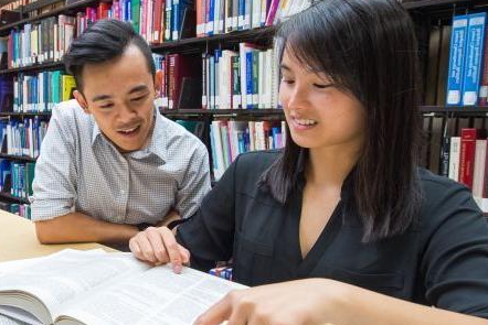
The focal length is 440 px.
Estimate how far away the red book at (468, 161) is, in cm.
151.9
